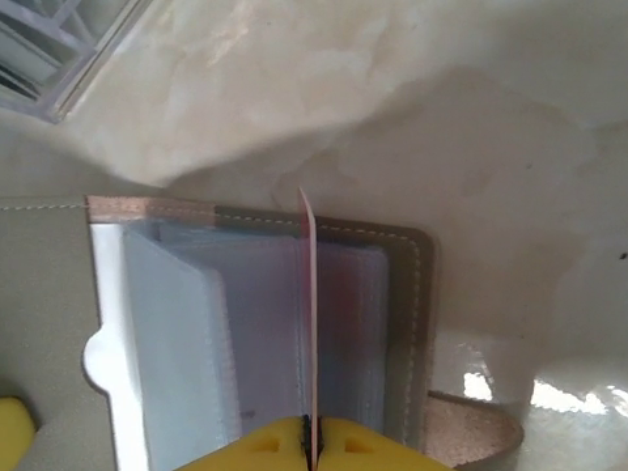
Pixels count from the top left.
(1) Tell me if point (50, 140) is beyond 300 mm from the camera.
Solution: no
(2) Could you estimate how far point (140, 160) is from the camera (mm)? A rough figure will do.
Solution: 148 mm from the camera.
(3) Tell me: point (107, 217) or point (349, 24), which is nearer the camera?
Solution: point (349, 24)
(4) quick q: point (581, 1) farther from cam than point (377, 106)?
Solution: no
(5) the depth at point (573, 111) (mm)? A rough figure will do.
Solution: 95 mm, roughly.
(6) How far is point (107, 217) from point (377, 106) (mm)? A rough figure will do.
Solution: That's roughly 85 mm.
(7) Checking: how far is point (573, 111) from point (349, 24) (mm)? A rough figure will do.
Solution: It comes to 48 mm.
